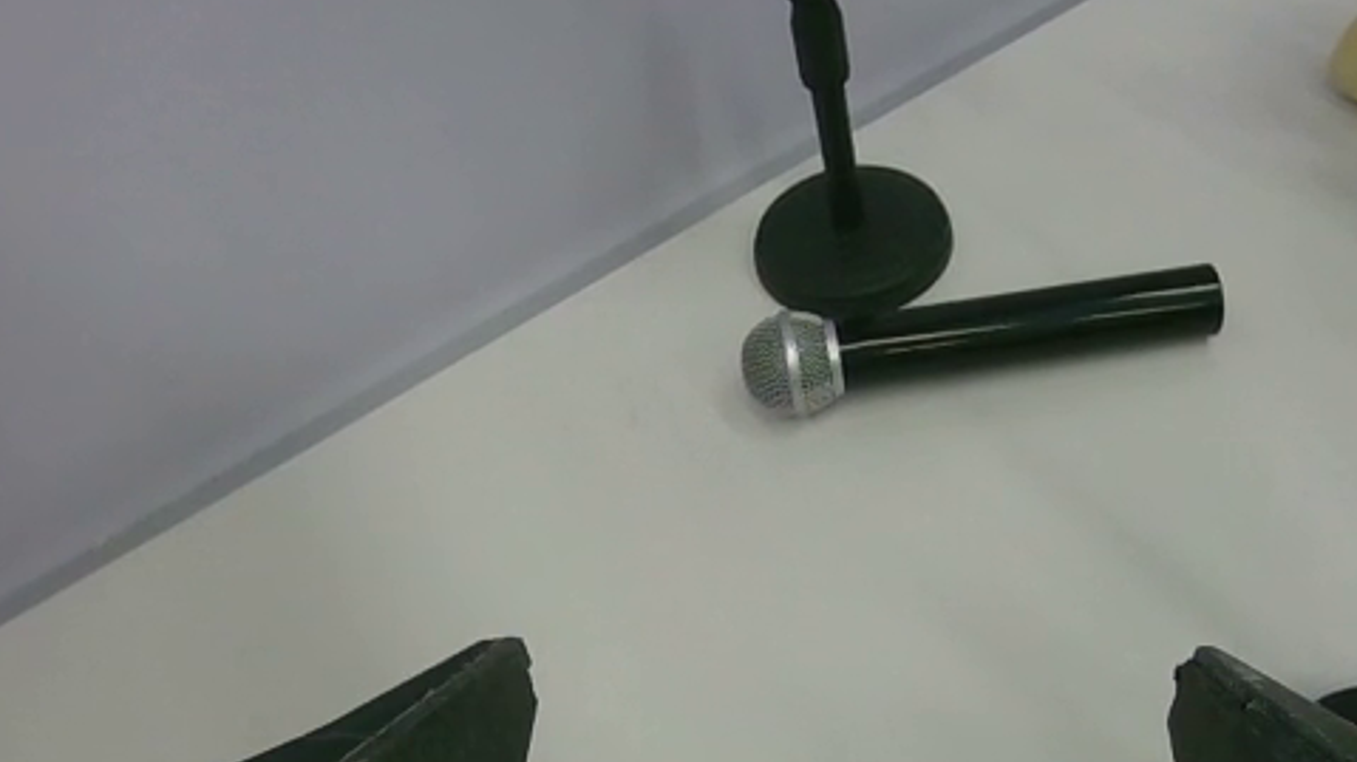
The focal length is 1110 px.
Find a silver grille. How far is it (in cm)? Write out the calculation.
Position in the image: (794, 349)
Edges: (793, 313), (793, 414)
Size in pixels = 414 - 313 = 101 px
Physical size ~ 4.8 cm
Depth = focal length * physical size / size in pixels = 1110 * 4.8 / 101 = 52.8 cm
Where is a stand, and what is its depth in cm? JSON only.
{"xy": [856, 242], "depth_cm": 59.5}
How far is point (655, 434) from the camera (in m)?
0.56
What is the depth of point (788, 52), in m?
0.65
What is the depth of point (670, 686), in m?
0.48
